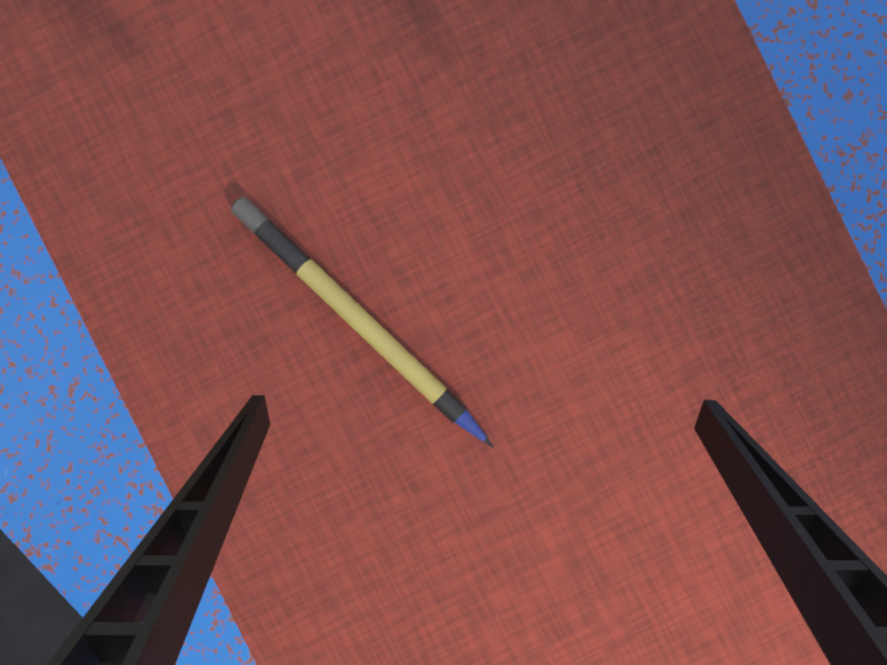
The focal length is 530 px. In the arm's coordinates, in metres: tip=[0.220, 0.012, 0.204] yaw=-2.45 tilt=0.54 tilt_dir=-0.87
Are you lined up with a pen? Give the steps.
Pen: pixel (356, 317)
Going straight down, the gripper lands at: (462, 371)
Gap right in the picture ≈ -0.043 m
Gap up in the picture ≈ 0.022 m
Picture right, in the arm's axes = (cos(yaw), sin(yaw)) = (cos(-2.45), sin(-2.45)) = (-0.770, -0.638)
Picture up, in the arm's axes = (-sin(yaw), cos(yaw)) = (0.638, -0.770)
Move = gap right × picture right + gap up × picture up = -0.043 × (-0.770, -0.638) + 0.022 × (0.638, -0.770) = (0.047, 0.010) m
Goal = tip + move = (0.220, 0.012) + (0.047, 0.010) = (0.267, 0.022) m
Distance to move = √(0.047² + 0.010²) = 0.048 m
Lined up (within 0.02 m)? 0.048 ≥ 0.02, so no
